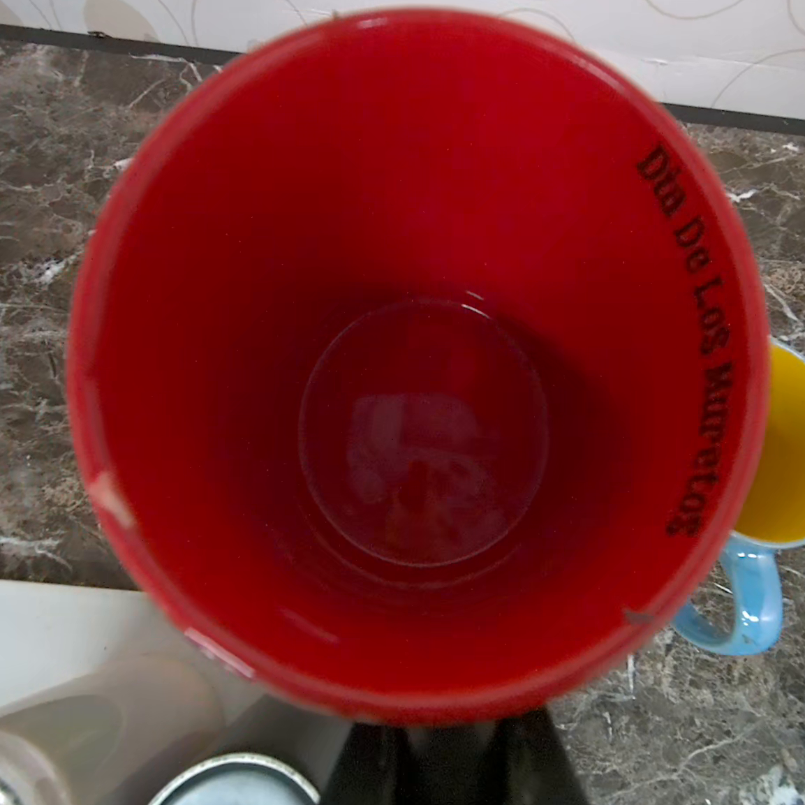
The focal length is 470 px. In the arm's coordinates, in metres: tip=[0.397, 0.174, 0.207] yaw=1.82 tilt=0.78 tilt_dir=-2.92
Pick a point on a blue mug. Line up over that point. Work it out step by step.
Blue mug: pixel (799, 455)
Where the gripper would land: (437, 603)
Error right in the picture: about 0.166 m
Error up in the picture: about 0.064 m
Picture right, in the arm's axes = (cos(yaw), sin(yaw)) = (cos(1.82), sin(1.82)) = (-0.247, 0.969)
Picture up, in the arm's axes = (-sin(yaw), cos(yaw)) = (-0.969, -0.247)
Move = error right * picture right + error up * picture up = 0.166 * (-0.247, 0.969) + 0.064 * (-0.969, -0.247) = (-0.103, 0.145) m
Target = tip + move = (0.397, 0.174) + (-0.103, 0.145) = (0.294, 0.319) m
Distance to move = sqrt((-0.103)^2 + 0.145^2) = 0.178 m
Lined up already (within 0.02 m)? 0.178 >= 0.02, so no
